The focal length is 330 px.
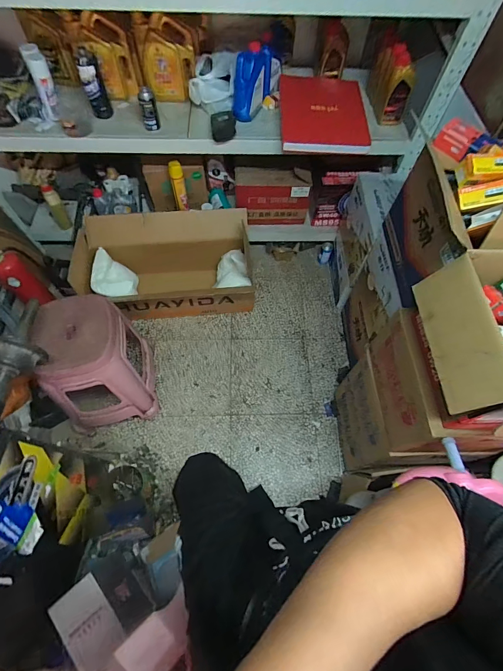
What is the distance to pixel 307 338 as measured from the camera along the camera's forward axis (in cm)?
171.1

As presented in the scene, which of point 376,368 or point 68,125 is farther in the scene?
point 68,125

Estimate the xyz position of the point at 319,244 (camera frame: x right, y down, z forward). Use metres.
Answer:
(0.378, -0.510, 1.833)

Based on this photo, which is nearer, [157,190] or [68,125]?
[68,125]

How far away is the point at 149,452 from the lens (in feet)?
4.717

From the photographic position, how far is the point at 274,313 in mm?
1770

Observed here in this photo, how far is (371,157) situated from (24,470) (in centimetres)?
174.3

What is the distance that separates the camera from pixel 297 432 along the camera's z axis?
1511 mm

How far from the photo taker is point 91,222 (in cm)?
156.5

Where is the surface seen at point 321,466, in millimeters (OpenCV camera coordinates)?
(309, 575, 1445)

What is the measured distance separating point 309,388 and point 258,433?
329 mm

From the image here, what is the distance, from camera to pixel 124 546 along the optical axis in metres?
1.196

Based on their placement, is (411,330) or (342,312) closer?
(411,330)

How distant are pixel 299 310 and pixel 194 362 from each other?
626 millimetres

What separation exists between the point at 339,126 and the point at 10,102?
1.316 meters

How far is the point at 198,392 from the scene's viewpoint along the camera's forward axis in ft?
5.136

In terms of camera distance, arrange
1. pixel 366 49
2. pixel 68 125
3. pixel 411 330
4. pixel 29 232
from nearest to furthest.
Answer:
pixel 411 330, pixel 68 125, pixel 366 49, pixel 29 232

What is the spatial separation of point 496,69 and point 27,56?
61.53 inches

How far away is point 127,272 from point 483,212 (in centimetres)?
148.0

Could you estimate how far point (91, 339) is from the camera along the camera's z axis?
1.124m

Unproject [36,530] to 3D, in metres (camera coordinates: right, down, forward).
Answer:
(-0.603, 0.548, 0.922)

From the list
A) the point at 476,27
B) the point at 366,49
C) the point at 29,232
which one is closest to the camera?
the point at 476,27

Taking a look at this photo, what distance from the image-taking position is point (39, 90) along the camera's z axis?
1.226 metres
